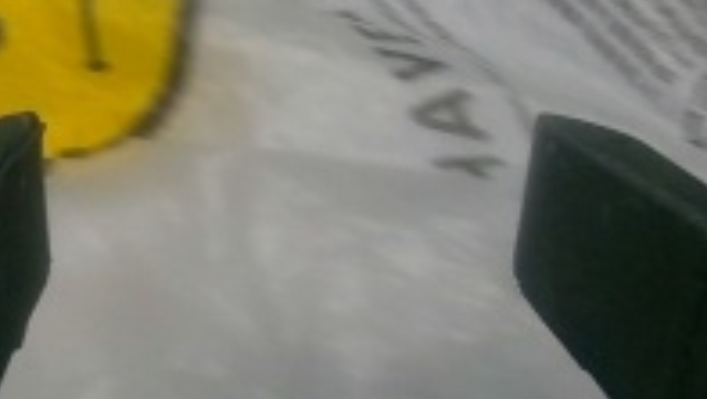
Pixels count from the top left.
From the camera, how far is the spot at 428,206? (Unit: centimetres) 18.1 cm.
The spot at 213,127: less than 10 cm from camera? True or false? False.
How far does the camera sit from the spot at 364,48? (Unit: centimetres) 21.7 cm.
